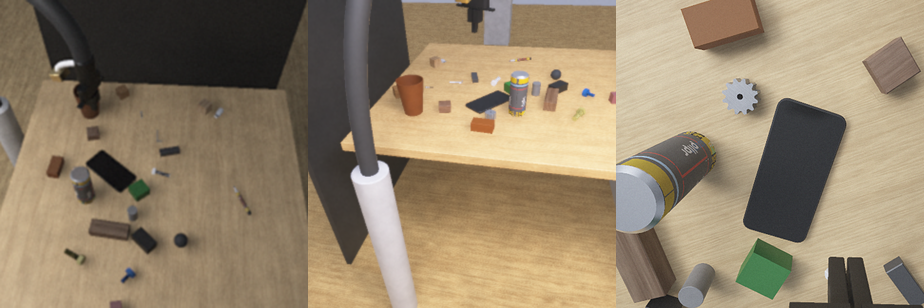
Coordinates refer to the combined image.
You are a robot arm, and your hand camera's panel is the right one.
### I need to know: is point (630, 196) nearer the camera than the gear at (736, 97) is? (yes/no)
Yes

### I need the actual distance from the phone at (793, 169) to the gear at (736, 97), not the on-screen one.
3.9 inches

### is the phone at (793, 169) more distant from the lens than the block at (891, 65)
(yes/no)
Yes

